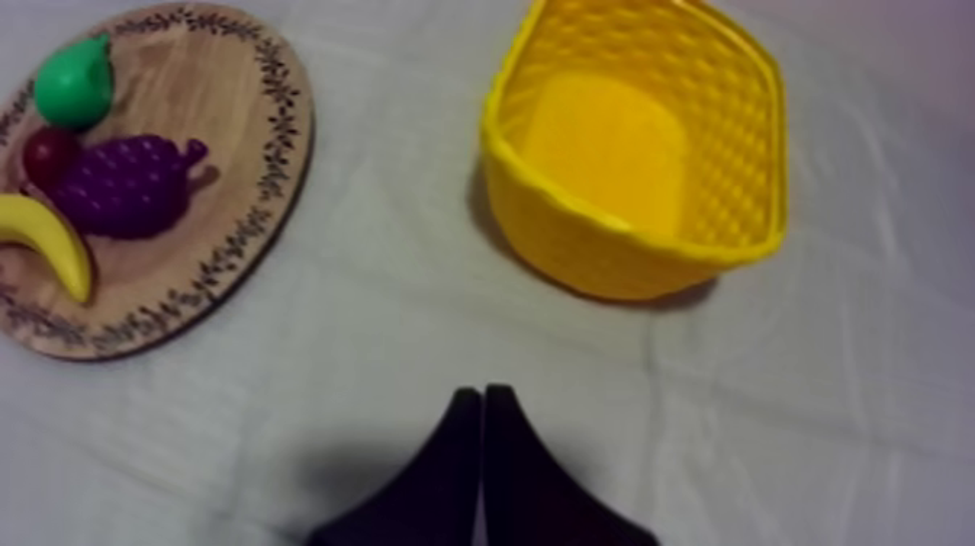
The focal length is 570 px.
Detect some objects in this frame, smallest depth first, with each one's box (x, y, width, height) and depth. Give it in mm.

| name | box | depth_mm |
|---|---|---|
| yellow toy banana | [0, 195, 91, 108] | 274 |
| purple toy grapes | [46, 135, 161, 105] | 292 |
| red toy fruit | [22, 126, 59, 63] | 294 |
| green toy fruit | [33, 33, 80, 96] | 312 |
| round wooden board | [0, 3, 313, 357] | 376 |
| yellow plastic basket | [482, 0, 304, 301] | 425 |

